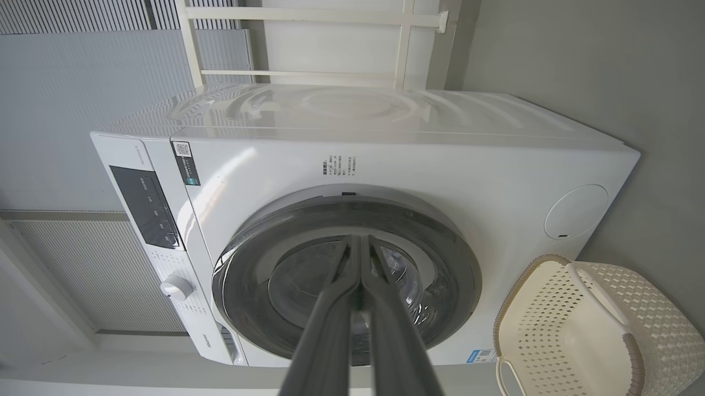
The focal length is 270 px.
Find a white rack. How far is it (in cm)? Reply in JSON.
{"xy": [405, 18], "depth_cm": 96.8}
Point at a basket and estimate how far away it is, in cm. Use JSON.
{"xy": [596, 337], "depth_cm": 47.5}
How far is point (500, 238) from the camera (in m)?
0.44
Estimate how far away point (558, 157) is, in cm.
36.5
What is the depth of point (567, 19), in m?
0.52
